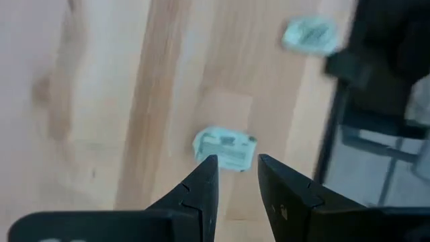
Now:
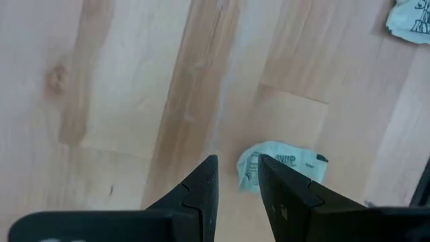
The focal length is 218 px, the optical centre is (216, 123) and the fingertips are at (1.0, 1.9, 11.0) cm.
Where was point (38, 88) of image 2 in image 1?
[28, 97]
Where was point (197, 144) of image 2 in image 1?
[159, 131]
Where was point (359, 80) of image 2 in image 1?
[270, 77]
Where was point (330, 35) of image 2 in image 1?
[247, 46]
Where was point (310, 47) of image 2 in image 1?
[234, 55]
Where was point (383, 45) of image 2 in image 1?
[283, 52]
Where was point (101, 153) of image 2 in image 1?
[84, 145]
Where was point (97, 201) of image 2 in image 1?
[82, 185]
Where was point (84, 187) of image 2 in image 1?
[71, 174]
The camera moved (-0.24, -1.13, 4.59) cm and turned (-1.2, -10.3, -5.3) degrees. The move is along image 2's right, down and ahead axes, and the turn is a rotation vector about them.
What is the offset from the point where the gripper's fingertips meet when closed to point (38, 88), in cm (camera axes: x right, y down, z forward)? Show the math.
Same point in image 1: (28, 97)
Lens distortion: small
Without the rotation = (28, 97) rotated by (1.2, 10.3, 5.3) degrees = (90, 82)
Parallax in x = 90 - 38 = 52 px
Pixels from centre = 90 - 216 = -126 px
Depth = (focal length × move right - pixels from centre × move ahead) / parallax = (218 × (-0.24) - (-126) × 4.59) / 52 = (-52.32 - (-578.34)) / 52 = 526.02 / 52 = 10.1 cm
Right of the camera ≈ -8.4 cm
Down from the camera ≈ -1.6 cm
From the fingertips = (right, down, depth) - fingertips = (-8.4, -1.6, 10.1) - (1.0, 1.9, 11.0) = (-9.4, -3.5, -0.9) cm
Between the fingers? no
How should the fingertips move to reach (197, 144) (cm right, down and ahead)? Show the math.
Same point in image 1: (159, 131)
Lens distortion: small
Without the rotation = (159, 131) rotated by (1.2, 10.3, 5.3) degrees = (199, 123)
Parallax in y = 123 - 144 = -21 px
Pixels from centre = 123 - 123 = 0 px
Depth = (focal length × move down - pixels from centre × move ahead) / parallax = (218 × (-1.13) - 0 × 4.59) / (-21) = (-246.34 - 0) / (-21) = -246.34 / (-21) = 11.7 cm
Right of the camera = (x - centre x) × depth / focal length = (197 - 216) × 11.7 / 218 = -1.0 cm
Down from the camera = (y - centre y) × depth / focal length = (144 - 123) × 11.7 / 218 = 1.1 cm
From the fingertips = (right, down, depth) - fingertips = (-1.0, 1.1, 11.7) - (1.0, 1.9, 11.0) = (-2.0, -0.8, 0.7) cm
Between the fingers? maybe
